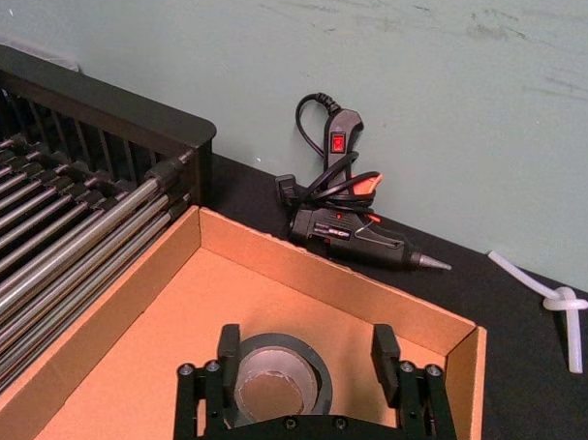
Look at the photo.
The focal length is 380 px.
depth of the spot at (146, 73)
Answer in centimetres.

Roughly 36.0cm

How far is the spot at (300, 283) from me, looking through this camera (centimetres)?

Roughly 26.7cm

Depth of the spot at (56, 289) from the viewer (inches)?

Roughly 7.1in

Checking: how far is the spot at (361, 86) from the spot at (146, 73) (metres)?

Roughly 0.210m

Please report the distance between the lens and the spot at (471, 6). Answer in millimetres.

Roughly 220mm

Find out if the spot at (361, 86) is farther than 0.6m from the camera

No

